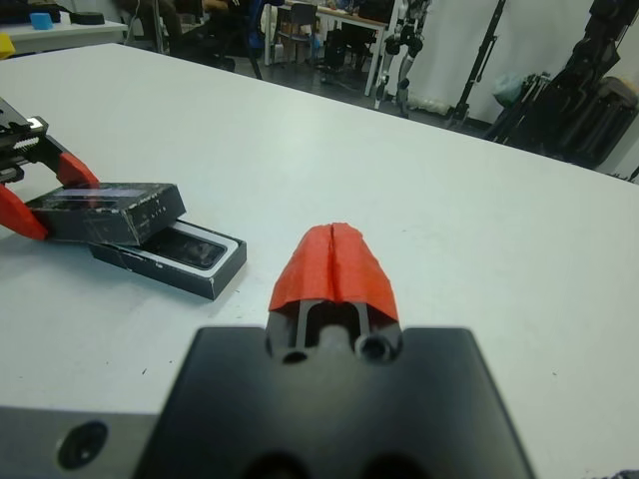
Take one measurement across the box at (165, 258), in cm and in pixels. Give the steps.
Real size: about 5.0 cm
Endpoints: (158, 280), (179, 221)
Size in pixels = sqrt((179 - 158)^2 + (280 - 221)^2) = 63 px
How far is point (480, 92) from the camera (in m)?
2.838
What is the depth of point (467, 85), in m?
2.575
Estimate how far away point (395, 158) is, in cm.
45.8
